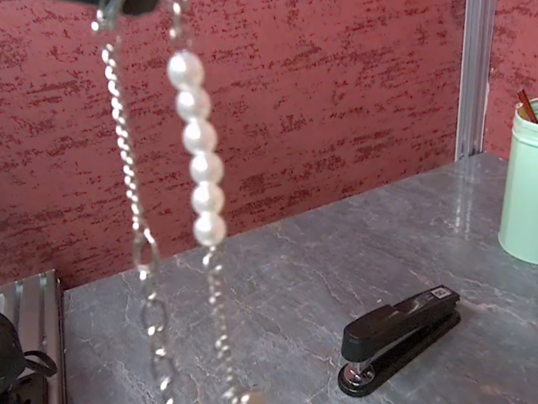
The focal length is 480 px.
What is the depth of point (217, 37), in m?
0.629
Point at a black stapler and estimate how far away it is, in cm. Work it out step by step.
Pixel: (391, 334)
Edges: (337, 376), (447, 288)
Span in pixels = √((447 − 337)² + (376 − 288)²) = 141 px
Real span ≈ 13.9 cm
Depth = focal length × real span ÷ span in pixels = 480 × 13.9 ÷ 141 = 47.3 cm
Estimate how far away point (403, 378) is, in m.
0.450
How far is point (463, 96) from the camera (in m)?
0.839
